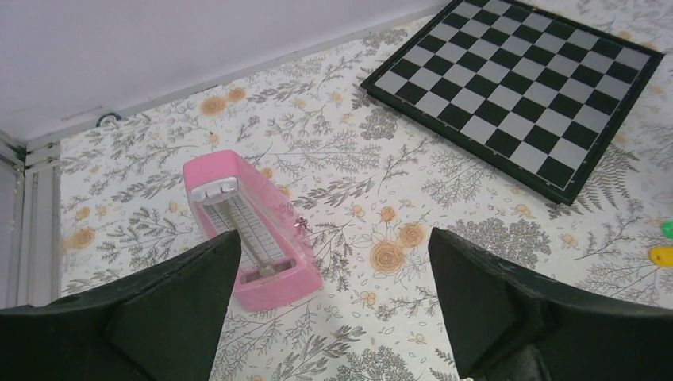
Quick one: depth of the surface at <657, 179>?
a. 42 cm
b. 22 cm
c. 12 cm
d. 6 cm
a.

If I'm looking through this camera, how far away is the surface at <283, 89>?
a. 27 cm
b. 110 cm
c. 54 cm
d. 222 cm
c.

Give me the range from the camera to the surface at <182, 197>.
a. 98 cm
b. 46 cm
b.

Of the surface at <627, 98> and the surface at <447, 34>, which is a longer way from the camera?
a. the surface at <627, 98>
b. the surface at <447, 34>
b.

Estimate the camera's range to the surface at <571, 263>.
a. 38 cm
b. 69 cm
c. 21 cm
a.

From this vantage point, how far off is the surface at <572, 353>?
a. 6 cm
b. 1 cm
c. 2 cm
d. 4 cm
a.

